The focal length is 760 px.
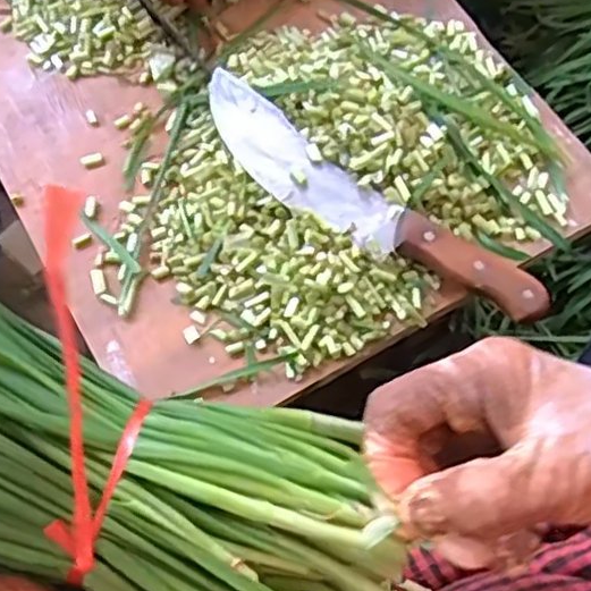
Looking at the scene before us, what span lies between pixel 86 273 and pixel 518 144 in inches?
13.88

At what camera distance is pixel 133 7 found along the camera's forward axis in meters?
0.646

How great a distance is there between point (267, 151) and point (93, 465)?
14.30 inches

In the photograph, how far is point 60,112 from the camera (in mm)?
633

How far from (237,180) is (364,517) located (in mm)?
357

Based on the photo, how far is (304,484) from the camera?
0.290 meters

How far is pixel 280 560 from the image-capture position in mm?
285

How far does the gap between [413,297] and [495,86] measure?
7.74 inches

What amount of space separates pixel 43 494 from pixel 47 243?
1.166 ft

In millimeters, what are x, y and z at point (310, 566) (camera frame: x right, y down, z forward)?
(6, 102, 288)

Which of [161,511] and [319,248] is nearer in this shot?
[161,511]

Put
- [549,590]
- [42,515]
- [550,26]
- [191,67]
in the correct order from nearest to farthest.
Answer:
[42,515] < [549,590] < [191,67] < [550,26]

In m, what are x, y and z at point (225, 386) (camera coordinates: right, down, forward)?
(-0.050, 0.065, 0.542)

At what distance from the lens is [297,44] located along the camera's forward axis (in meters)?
0.642

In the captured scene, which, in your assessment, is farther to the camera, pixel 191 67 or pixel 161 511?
pixel 191 67

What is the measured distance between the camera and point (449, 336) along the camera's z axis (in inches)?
31.39

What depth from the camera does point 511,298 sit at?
54.9cm

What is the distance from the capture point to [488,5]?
0.806m

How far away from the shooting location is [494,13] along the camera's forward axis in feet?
2.646

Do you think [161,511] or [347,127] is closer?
[161,511]

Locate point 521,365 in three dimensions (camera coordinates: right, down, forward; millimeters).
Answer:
(81, 25, 277)

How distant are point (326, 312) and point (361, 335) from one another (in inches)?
1.19

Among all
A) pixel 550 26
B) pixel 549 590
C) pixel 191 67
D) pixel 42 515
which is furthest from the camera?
pixel 550 26
